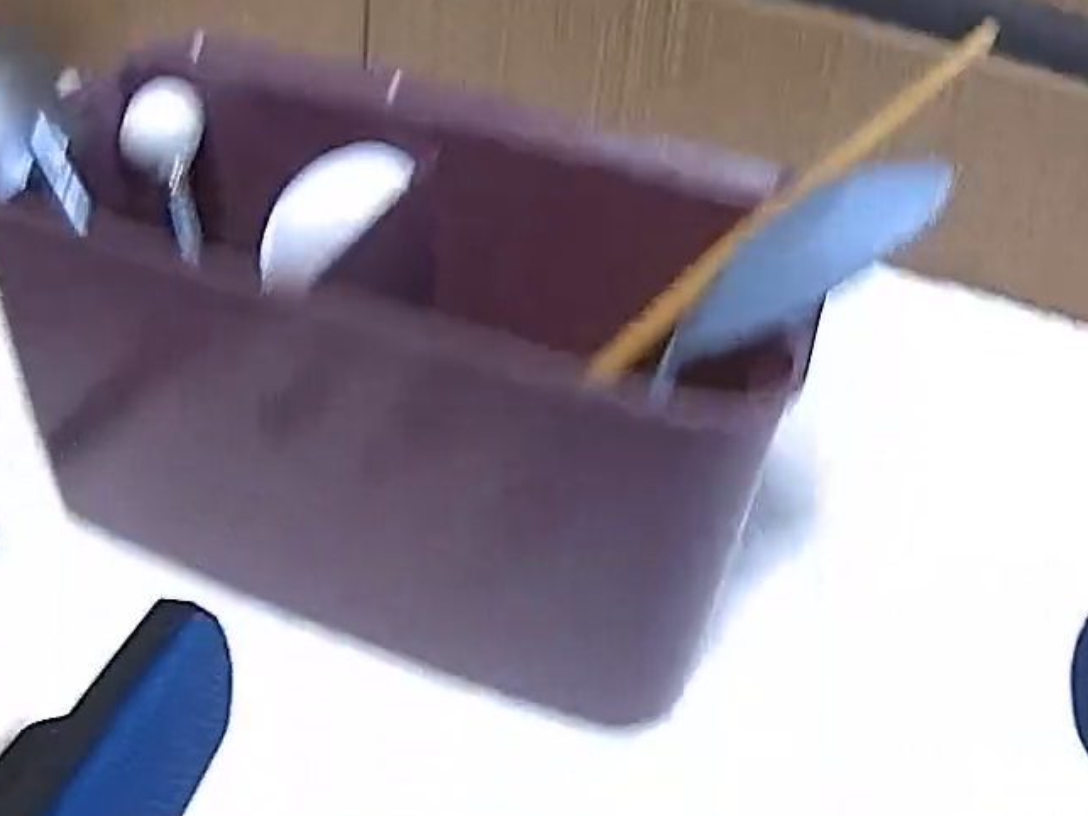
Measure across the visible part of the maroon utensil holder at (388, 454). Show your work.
Actual size ≈ 13.1 cm
Edge pixels: (291, 610), (455, 91)
Size in pixels = √((455 - 291)² + (610 - 91)²) = 544 px
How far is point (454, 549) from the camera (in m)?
0.207
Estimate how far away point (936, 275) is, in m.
0.418
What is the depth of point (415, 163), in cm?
24.6
